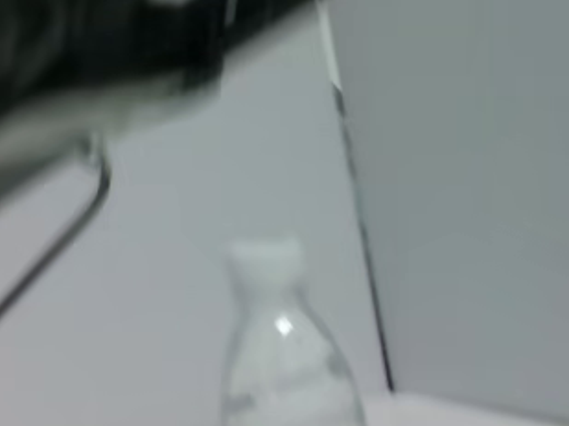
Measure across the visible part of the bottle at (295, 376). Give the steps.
True span ~ 5.3 cm
Edges: (223, 384), (351, 371)
Span in pixels = sqrt((351 - 223)**2 + (384 - 371)**2) = 129 px
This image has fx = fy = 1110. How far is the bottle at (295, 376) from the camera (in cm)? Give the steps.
Depth = focal length * true span / span in pixels = 1110 * 5.3 / 129 = 45.6 cm
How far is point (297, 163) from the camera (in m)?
0.92
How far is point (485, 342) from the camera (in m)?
0.83
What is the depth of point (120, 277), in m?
0.84
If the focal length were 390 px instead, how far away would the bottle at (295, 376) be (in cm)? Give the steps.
Depth = focal length * true span / span in pixels = 390 * 5.3 / 129 = 16.0 cm
